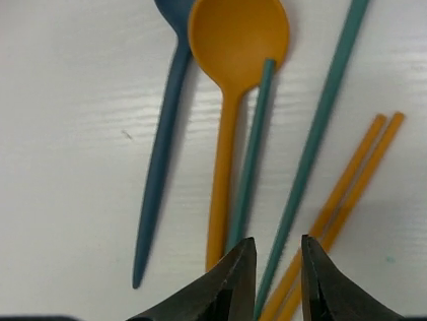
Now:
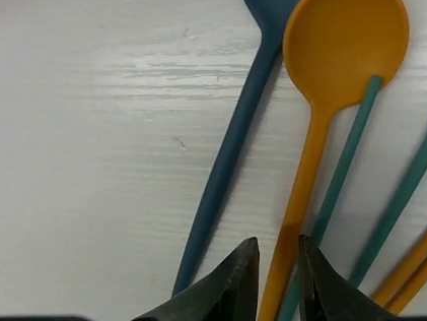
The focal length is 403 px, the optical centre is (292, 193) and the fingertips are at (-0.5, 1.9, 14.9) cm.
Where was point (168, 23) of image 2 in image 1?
[106, 37]
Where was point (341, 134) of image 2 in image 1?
[249, 111]
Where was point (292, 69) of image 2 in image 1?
[200, 59]
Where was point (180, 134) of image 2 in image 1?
[125, 128]
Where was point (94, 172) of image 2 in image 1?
[62, 169]
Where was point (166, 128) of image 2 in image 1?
[115, 125]
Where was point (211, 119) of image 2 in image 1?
[148, 112]
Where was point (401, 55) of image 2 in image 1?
[285, 40]
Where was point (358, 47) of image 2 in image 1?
[248, 36]
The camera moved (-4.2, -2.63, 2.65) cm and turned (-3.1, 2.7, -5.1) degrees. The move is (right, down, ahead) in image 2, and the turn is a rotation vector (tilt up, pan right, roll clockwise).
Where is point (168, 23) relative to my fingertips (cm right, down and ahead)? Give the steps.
Same point in image 1: (106, 37)
Lens distortion: small
Without the rotation = (106, 37) rotated by (3.1, -2.7, 5.1) degrees = (94, -10)
Shift in x = 94 - 168 = -74 px
Pixels from centre = 94 - 292 = -198 px
Depth = (focal length * move right - pixels from centre * move ahead) / shift = (403 * (-4.2) - (-198) * 2.65) / (-74) = (-1692.6 - (-524.7)) / (-74) = -1167.9 / (-74) = 15.8 cm
Right of the camera = (x - centre x) * depth / focal length = (168 - 292) * 15.8 / 403 = -4.9 cm
Down from the camera = (y - centre y) * depth / focal length = (23 - 193) * 15.8 / 403 = -6.7 cm
Offset = (right, down, depth) - fingertips = (-4.9, -6.7, 15.8) - (-0.5, 1.9, 14.9) = (-4.4, -8.6, 0.9) cm
Between the fingers? no
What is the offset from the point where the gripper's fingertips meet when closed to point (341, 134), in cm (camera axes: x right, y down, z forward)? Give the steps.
Same point in image 1: (249, 111)
Lens distortion: small
Without the rotation = (249, 111) rotated by (3.1, -2.7, 5.1) degrees = (238, 83)
Shift in x = 238 - 341 = -103 px
Pixels from centre = 238 - 292 = -54 px
Depth = (focal length * move right - pixels from centre * move ahead) / shift = (403 * (-4.2) - (-54) * 2.65) / (-103) = (-1692.6 - (-143.1)) / (-103) = -1549.5 / (-103) = 15.0 cm
Right of the camera = (x - centre x) * depth / focal length = (341 - 292) * 15.0 / 403 = 1.8 cm
Down from the camera = (y - centre y) * depth / focal length = (134 - 193) * 15.0 / 403 = -2.2 cm
Offset = (right, down, depth) - fingertips = (1.8, -2.2, 15.0) - (-0.5, 1.9, 14.9) = (2.3, -4.1, 0.1) cm
Between the fingers? no
